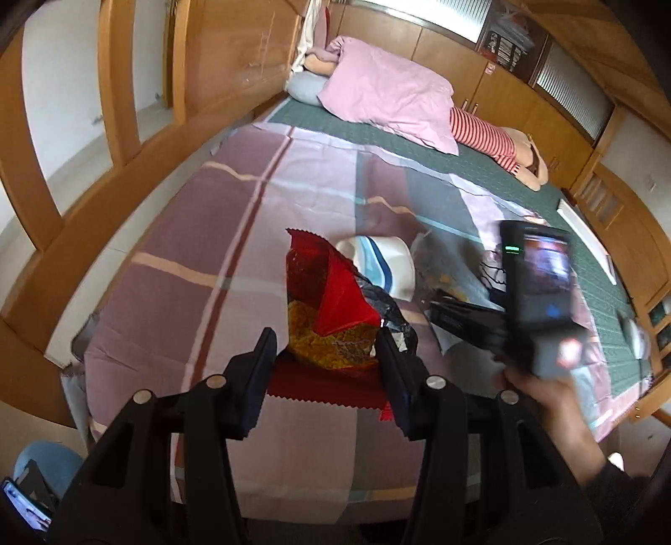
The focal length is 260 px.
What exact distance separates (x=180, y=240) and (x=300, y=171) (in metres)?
0.250

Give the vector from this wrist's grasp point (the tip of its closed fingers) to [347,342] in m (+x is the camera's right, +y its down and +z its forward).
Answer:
(0.010, -0.003, -0.020)

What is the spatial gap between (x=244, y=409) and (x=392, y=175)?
0.522 m

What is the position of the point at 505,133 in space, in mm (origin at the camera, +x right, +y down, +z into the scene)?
(831, -626, 843)

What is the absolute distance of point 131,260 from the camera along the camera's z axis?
0.232 m

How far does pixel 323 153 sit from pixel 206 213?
294 millimetres

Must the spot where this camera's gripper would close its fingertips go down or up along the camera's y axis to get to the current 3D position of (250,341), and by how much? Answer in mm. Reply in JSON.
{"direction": "down", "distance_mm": 34}

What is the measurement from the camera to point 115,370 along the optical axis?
6.47 inches

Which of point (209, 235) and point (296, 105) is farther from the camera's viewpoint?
point (296, 105)

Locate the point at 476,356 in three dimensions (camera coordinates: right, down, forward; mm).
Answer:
(193, 111, 274)

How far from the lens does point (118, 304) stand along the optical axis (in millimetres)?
200

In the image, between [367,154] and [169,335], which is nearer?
[169,335]

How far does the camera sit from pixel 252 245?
30.6 centimetres

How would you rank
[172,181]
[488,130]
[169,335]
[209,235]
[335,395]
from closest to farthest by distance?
1. [335,395]
2. [169,335]
3. [209,235]
4. [172,181]
5. [488,130]

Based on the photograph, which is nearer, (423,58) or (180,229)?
(180,229)

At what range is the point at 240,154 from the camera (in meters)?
0.419

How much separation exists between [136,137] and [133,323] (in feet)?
0.701

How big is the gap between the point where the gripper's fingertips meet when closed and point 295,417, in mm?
119

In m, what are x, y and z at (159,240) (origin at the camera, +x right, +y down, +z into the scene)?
(-0.197, -0.035, 0.262)

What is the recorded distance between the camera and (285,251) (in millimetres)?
311

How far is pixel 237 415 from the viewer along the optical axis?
2.56 inches

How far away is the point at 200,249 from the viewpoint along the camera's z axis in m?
0.281

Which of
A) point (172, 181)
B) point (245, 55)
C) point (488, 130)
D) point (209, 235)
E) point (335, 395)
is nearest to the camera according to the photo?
point (335, 395)

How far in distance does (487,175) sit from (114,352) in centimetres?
102.9

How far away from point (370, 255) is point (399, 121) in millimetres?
599

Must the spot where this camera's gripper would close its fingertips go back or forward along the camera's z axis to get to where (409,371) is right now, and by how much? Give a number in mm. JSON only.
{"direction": "back", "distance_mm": 46}

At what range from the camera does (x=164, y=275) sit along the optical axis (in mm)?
242
